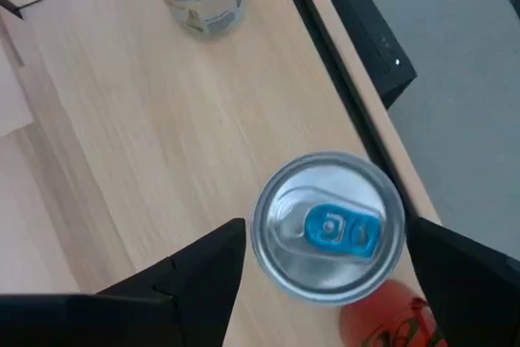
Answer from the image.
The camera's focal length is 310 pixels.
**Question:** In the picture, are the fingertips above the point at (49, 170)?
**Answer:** no

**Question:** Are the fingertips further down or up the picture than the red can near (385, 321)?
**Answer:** up

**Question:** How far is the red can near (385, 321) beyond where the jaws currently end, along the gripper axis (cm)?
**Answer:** 3.3 centimeters

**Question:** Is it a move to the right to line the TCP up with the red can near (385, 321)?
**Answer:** yes

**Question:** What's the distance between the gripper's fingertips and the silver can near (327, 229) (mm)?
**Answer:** 2 millimeters

